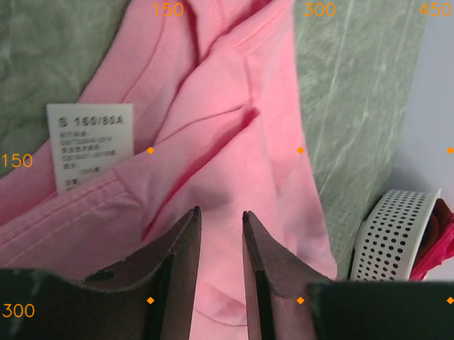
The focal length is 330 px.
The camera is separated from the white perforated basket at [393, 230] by 48.6 cm.
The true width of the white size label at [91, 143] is 2.9 cm.
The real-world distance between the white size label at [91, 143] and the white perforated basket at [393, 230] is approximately 47.9 cm.
